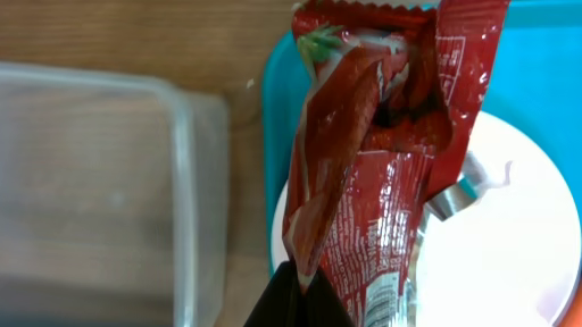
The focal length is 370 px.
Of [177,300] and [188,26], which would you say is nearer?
[188,26]

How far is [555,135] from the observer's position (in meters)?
0.222

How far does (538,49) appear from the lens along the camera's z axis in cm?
21.4

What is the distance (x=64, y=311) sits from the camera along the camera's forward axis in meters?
0.313

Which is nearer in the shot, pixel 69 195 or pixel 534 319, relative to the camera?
pixel 534 319

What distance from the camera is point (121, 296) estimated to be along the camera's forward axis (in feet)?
0.990

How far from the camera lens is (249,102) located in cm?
25.3

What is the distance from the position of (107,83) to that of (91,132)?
0.039 m

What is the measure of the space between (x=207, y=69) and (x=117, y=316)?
212 millimetres

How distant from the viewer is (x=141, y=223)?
285mm

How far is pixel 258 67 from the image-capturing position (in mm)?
247

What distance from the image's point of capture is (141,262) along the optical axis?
0.958ft

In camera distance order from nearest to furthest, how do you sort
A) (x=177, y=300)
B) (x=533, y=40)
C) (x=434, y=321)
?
(x=533, y=40) → (x=434, y=321) → (x=177, y=300)

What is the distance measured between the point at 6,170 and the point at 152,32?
16.5 cm

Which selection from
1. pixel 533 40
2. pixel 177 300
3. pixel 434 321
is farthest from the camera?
pixel 177 300

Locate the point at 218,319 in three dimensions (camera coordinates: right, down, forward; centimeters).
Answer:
(-5.6, 12.1, 29.3)

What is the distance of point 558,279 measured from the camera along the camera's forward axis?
0.221 m

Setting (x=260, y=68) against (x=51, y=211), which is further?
(x=51, y=211)

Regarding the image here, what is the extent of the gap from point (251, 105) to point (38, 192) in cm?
18.7

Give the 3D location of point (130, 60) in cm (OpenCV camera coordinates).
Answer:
(-11.3, -7.3, 26.1)

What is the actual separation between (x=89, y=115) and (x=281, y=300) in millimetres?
257

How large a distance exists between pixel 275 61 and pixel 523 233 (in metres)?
0.187

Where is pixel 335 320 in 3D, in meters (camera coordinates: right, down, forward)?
(0.008, 0.027, 0.064)
